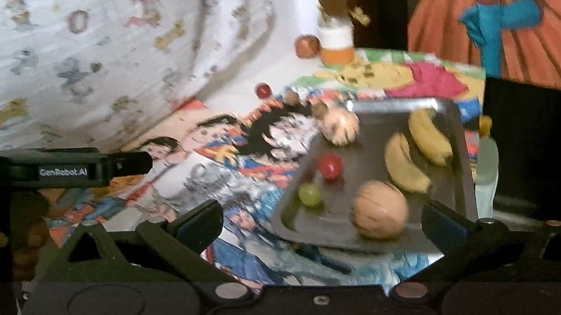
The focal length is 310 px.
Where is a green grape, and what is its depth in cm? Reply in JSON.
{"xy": [310, 194], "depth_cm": 32.1}
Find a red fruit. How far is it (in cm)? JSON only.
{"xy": [330, 167], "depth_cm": 35.7}
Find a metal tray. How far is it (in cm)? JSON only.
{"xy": [458, 133], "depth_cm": 38.2}
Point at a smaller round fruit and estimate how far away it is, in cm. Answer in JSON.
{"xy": [340, 125], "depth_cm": 40.5}
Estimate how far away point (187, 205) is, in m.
0.34
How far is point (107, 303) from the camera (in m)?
0.04
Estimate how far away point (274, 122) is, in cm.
50.5
